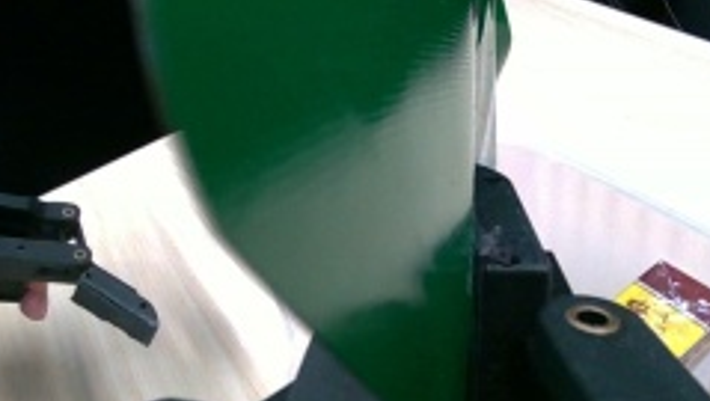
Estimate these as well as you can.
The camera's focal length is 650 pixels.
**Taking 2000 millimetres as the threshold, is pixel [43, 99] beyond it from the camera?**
no

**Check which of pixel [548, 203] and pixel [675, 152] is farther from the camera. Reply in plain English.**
Pixel [675, 152] is farther.

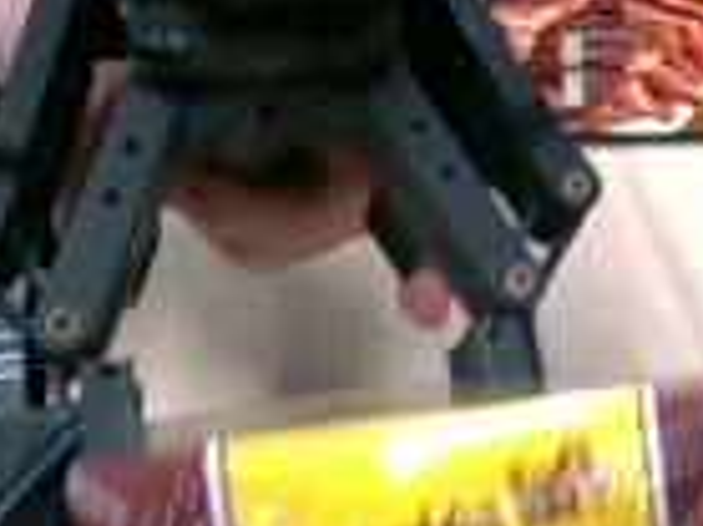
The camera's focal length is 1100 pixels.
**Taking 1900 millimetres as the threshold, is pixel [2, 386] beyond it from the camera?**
no

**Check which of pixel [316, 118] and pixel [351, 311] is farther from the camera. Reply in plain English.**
Pixel [351, 311] is farther.

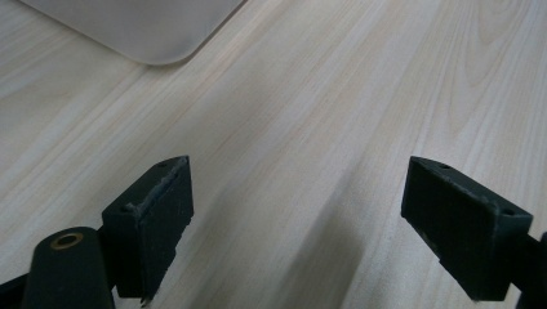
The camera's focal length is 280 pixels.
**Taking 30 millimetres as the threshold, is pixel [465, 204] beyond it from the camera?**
yes

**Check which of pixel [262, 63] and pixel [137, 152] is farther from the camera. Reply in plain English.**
Pixel [262, 63] is farther.

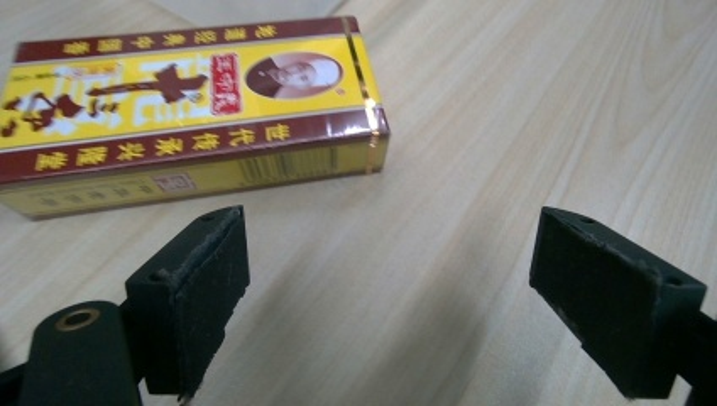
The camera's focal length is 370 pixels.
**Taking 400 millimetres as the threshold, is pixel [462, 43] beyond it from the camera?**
no

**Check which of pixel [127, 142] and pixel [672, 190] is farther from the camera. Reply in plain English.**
Pixel [672, 190] is farther.

